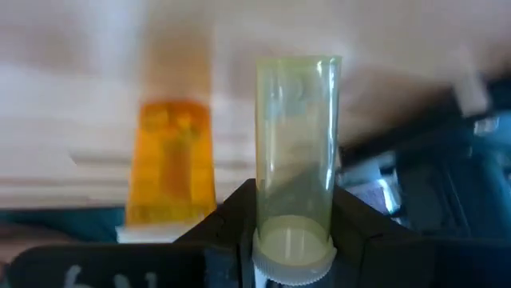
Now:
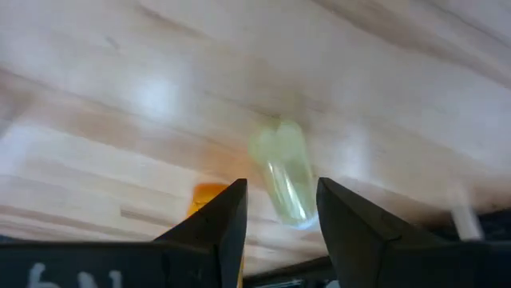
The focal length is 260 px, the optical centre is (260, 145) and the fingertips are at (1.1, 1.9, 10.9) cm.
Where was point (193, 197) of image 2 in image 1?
[140, 119]
